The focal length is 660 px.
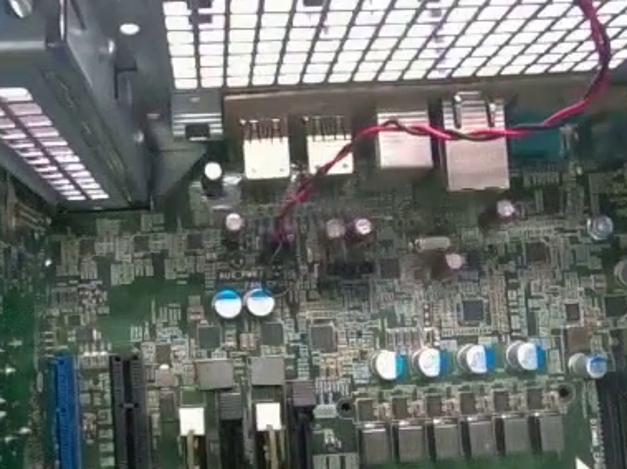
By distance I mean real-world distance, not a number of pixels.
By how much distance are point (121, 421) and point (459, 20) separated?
132 mm

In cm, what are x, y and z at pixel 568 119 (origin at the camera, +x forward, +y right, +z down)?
(20.4, 7.4, -3.3)

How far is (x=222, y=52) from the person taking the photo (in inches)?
5.62

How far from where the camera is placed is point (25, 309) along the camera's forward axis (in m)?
0.15

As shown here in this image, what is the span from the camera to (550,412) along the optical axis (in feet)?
0.66

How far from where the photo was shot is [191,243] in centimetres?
19.3

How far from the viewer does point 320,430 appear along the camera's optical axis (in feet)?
0.62

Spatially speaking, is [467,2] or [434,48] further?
[434,48]

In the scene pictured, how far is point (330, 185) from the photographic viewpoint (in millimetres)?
196

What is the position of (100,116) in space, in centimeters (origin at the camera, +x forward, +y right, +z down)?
(12.0, -4.0, -2.2)

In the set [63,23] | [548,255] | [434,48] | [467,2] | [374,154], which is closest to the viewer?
[63,23]

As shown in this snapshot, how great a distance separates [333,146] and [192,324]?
65 mm

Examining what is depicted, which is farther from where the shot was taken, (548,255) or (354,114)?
(548,255)

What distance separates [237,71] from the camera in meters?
0.15

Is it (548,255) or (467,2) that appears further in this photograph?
(548,255)

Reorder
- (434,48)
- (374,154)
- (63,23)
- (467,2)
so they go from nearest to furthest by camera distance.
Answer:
(63,23) < (467,2) < (434,48) < (374,154)

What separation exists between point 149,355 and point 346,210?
7.3 cm

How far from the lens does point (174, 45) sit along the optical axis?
13.6cm

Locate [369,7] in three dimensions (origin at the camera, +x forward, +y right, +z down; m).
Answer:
(0.130, 0.010, -0.043)

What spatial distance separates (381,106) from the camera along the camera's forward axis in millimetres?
178

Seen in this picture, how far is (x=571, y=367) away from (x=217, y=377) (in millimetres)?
107

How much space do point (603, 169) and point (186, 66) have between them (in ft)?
0.44

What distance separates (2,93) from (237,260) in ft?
0.34
